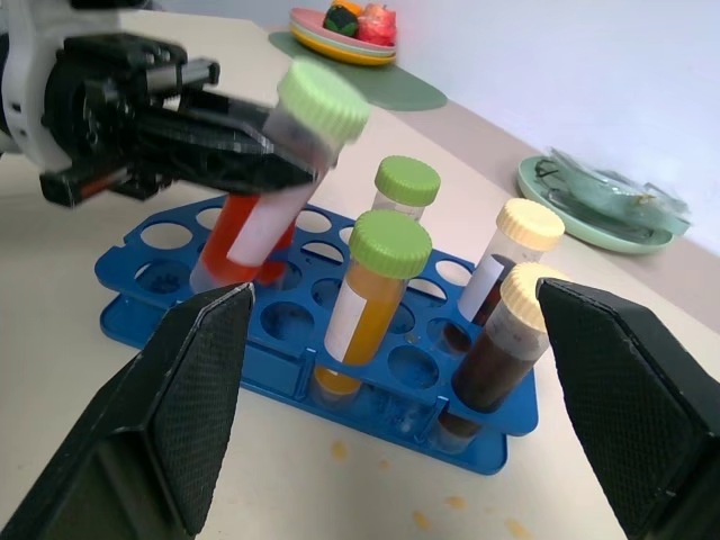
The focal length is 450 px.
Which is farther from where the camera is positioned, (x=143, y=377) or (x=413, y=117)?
(x=413, y=117)

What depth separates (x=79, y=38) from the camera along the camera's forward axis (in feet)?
0.540

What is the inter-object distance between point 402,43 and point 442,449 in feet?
2.408

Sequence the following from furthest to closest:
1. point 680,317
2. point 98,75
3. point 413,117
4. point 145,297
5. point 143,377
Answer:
point 413,117 > point 680,317 > point 145,297 > point 98,75 > point 143,377

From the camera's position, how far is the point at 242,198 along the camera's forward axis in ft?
0.600

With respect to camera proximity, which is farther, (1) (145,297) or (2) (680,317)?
(2) (680,317)

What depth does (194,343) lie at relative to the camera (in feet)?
0.227

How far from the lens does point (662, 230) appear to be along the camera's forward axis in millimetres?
484

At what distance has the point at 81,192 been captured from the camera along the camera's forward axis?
15.6 centimetres

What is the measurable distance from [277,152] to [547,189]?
1.529ft

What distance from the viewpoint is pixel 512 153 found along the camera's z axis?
641 millimetres

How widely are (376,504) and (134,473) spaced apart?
18.4cm

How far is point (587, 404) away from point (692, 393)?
0.075 feet

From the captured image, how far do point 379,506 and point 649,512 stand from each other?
0.564 ft

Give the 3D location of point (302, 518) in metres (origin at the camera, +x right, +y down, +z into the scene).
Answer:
(-0.025, 0.115, 0.202)

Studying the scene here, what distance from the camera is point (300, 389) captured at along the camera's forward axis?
0.777 ft

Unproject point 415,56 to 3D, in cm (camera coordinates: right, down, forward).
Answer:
(10.4, -36.8, 77.2)

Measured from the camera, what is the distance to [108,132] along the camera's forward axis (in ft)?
0.538

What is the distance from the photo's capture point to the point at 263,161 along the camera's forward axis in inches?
6.33

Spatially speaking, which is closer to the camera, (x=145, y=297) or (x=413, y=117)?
(x=145, y=297)

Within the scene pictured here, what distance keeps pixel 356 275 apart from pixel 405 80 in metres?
0.675

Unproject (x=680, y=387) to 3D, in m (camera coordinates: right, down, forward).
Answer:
(0.045, 0.017, 0.061)

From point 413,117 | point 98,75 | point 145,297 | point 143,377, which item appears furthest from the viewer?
point 413,117
